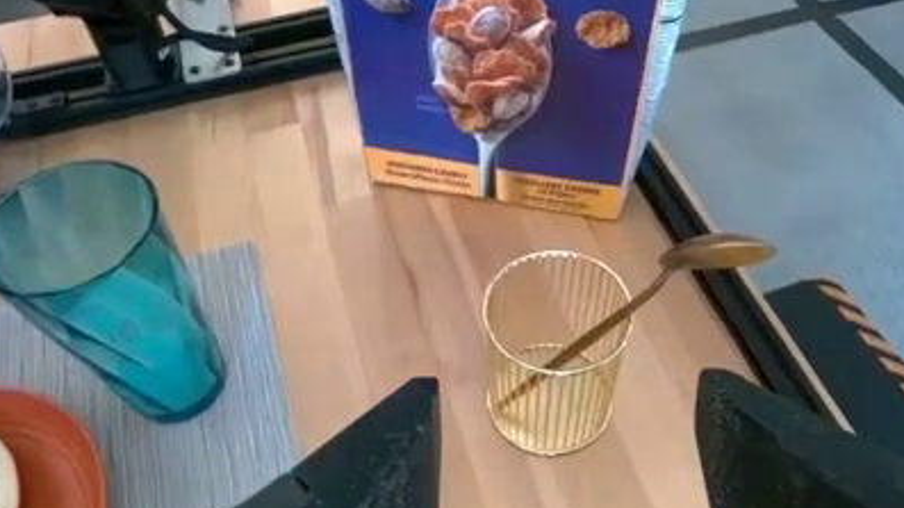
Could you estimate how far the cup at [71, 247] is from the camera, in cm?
37.7
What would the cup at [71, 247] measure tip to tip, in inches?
5.9
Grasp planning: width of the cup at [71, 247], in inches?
3.2
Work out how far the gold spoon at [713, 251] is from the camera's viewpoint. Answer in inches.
13.3
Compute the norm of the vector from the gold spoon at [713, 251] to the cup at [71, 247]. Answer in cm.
32.0
